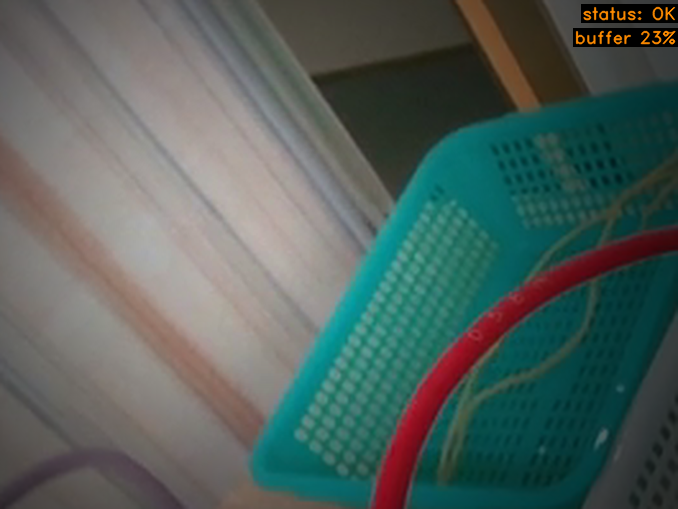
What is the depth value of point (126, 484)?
around 0.842 m
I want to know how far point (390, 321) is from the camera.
around 0.754 m
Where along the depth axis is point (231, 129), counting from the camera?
around 0.926 m
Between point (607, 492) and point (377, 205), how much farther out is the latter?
around 0.536 m
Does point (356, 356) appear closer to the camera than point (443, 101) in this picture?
yes
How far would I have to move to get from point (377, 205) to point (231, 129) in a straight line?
around 0.176 m
